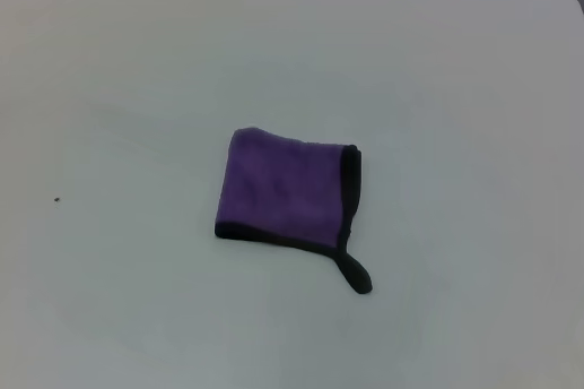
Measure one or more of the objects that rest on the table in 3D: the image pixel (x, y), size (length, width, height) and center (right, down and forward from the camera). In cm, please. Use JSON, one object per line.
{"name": "purple cloth", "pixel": [282, 187], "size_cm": [10.3, 10.0, 1.8], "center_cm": [-0.8, -0.5, 59.5]}

